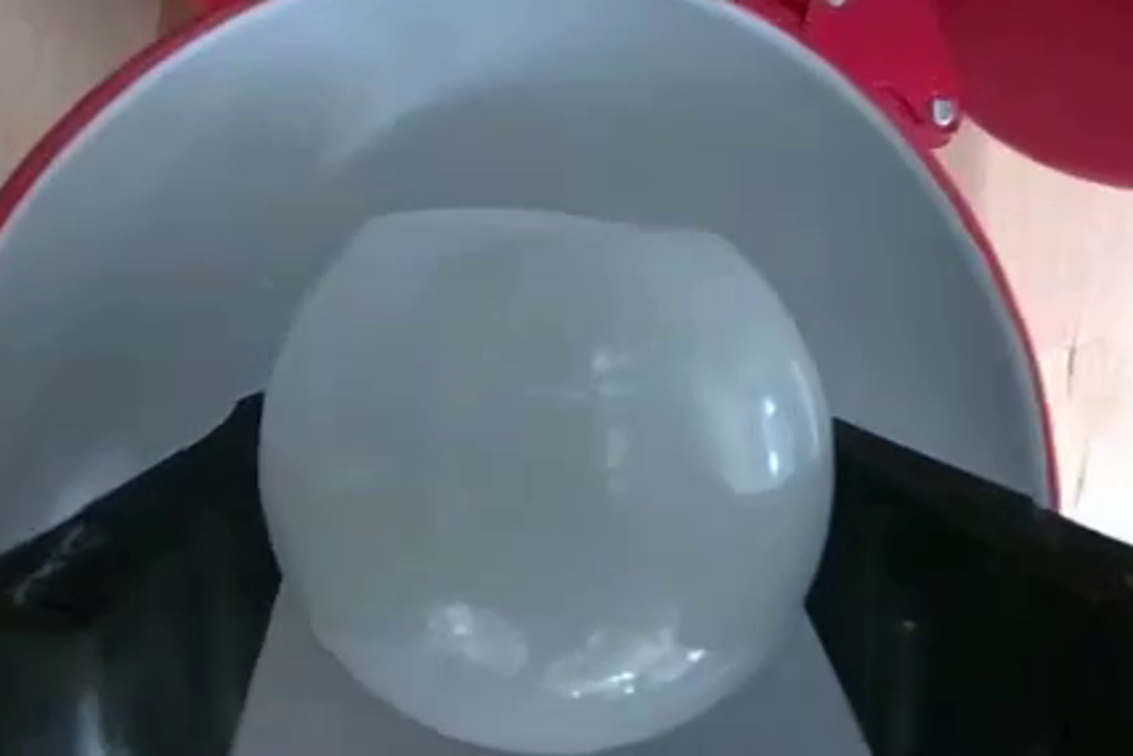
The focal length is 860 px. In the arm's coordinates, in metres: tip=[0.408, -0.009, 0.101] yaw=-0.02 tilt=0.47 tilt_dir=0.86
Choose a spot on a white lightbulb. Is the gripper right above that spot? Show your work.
White lightbulb: pixel (547, 470)
Where the gripper would land: (533, 436)
Gap right in the image ≈ -0.010 m
Gap up in the image ≈ 0.002 m
Image right, in the arm's axes = (cos(yaw), sin(yaw)) = (cos(-0.02), sin(-0.02)) = (1.000, -0.020)
Image up, in the arm's axes = (-sin(yaw), cos(yaw)) = (0.020, 1.000)
Move = gap right * image right + gap up * image up = -0.010 * (1.000, -0.020) + 0.002 * (0.020, 1.000) = (-0.010, 0.002) m
Goal = tip + move = (0.408, -0.009) + (-0.010, 0.002) = (0.398, -0.007) m
Length of the move = sqrt((-0.010)^2 + 0.002^2) = 0.010 m
Lined up (within 0.02 m)? 0.010 < 0.02, so yes
